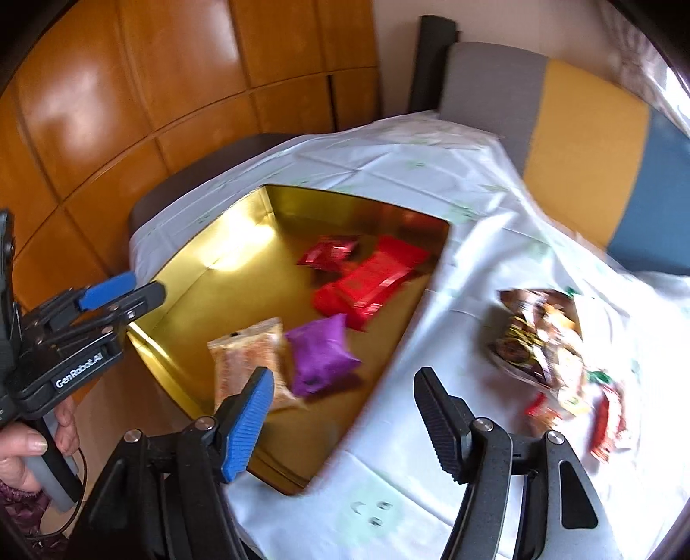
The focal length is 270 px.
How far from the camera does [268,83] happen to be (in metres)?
0.73

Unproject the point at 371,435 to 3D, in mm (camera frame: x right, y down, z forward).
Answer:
(22, 103, 183)

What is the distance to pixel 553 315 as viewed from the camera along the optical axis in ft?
0.60

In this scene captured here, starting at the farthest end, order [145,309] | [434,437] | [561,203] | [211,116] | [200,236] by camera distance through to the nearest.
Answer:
1. [211,116]
2. [561,203]
3. [200,236]
4. [145,309]
5. [434,437]

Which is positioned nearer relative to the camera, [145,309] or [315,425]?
[145,309]

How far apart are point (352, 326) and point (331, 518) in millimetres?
165

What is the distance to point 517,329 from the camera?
186mm

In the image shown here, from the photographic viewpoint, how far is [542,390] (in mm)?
174

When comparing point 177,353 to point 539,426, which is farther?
point 177,353

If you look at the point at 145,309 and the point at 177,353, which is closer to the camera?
the point at 145,309

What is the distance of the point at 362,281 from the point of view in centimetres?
24.7

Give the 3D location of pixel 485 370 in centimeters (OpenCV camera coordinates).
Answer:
(12.6, 6.1, 20.3)

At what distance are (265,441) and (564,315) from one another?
29.2 centimetres

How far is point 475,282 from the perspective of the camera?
262 mm

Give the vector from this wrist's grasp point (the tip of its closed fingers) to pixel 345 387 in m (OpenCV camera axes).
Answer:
(0.001, 0.035, 0.081)

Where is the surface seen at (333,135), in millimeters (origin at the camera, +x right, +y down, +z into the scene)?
(-26, -452, 621)

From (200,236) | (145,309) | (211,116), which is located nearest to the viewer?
(145,309)

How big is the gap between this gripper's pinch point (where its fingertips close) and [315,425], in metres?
0.09

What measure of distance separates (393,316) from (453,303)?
0.07 m

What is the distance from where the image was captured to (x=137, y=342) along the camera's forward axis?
0.23 meters

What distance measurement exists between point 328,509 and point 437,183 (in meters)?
0.46

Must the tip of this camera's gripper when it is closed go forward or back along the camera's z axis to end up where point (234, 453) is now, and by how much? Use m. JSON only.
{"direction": "back", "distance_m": 0.062}

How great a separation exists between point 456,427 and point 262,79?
1.13 meters

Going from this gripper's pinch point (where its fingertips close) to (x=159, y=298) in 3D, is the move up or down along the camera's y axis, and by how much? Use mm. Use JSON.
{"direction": "up", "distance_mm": 38}

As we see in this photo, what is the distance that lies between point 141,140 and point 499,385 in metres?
1.03

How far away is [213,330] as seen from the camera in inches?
10.33

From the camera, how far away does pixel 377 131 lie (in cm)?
61.2
